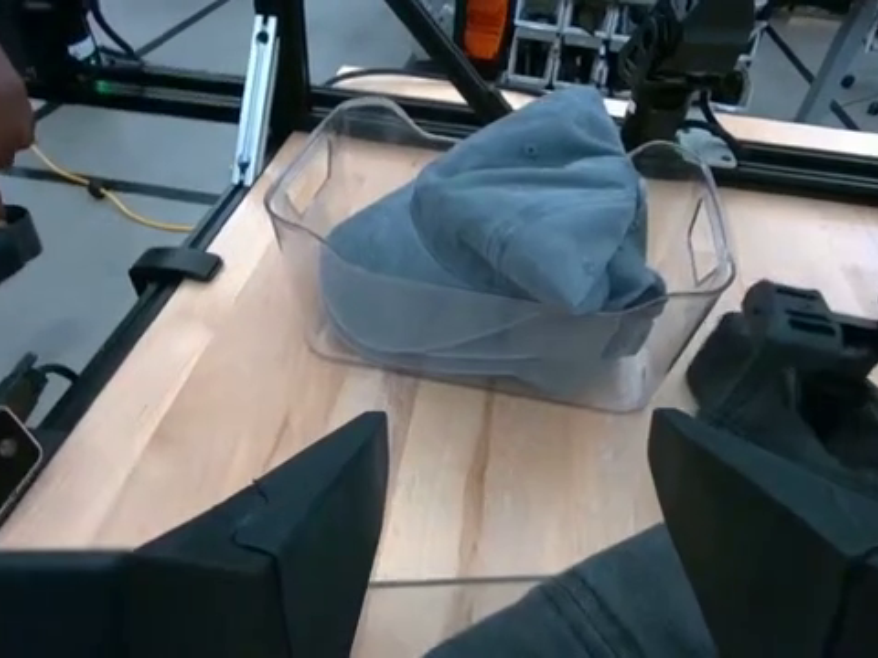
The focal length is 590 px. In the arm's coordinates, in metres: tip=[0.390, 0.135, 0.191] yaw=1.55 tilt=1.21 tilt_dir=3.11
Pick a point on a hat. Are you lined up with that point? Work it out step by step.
Hat: pixel (489, 280)
Spot straight below the gripper: below the image
Gap right in the image ≈ 0.008 m
Gap up in the image ≈ 0.173 m
Image right, in the arm's axes = (cos(yaw), sin(yaw)) = (cos(1.55), sin(1.55)) = (0.021, 1.000)
Image up, in the arm's axes = (-sin(yaw), cos(yaw)) = (-1.000, 0.021)
Move = gap right × image right + gap up × image up = 0.008 × (0.021, 1.000) + 0.173 × (-1.000, 0.021) = (-0.173, 0.012) m
New position = tip + move = (0.390, 0.135) + (-0.173, 0.012) = (0.217, 0.147) m
Distance to move = √((-0.173)² + 0.012²) = 0.173 m
Lined up (within 0.02 m)? 0.173 ≥ 0.02, so no
